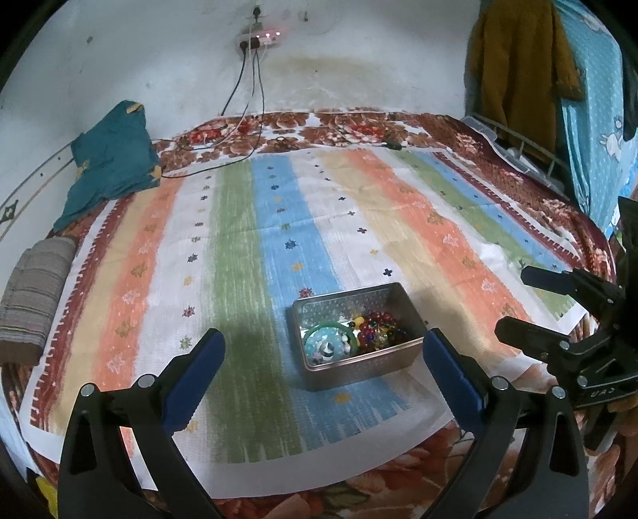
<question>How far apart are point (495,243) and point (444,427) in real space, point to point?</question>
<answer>It's about 47.3 cm.</answer>
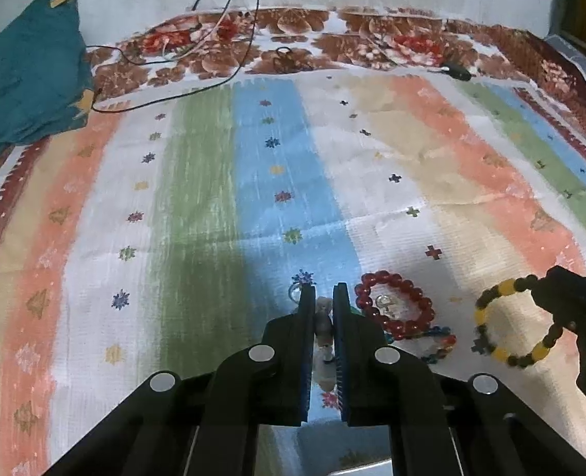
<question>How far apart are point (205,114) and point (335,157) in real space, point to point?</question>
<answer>It's about 25.0 cm.</answer>
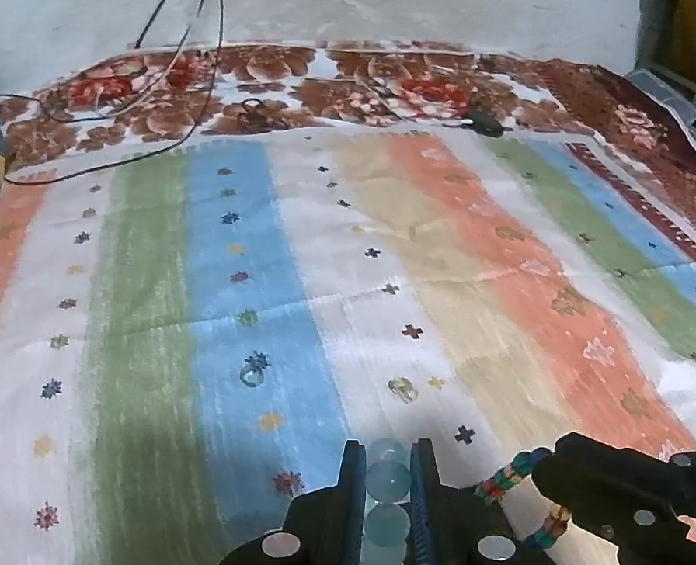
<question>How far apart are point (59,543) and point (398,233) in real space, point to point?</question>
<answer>It's about 47.4 cm.</answer>
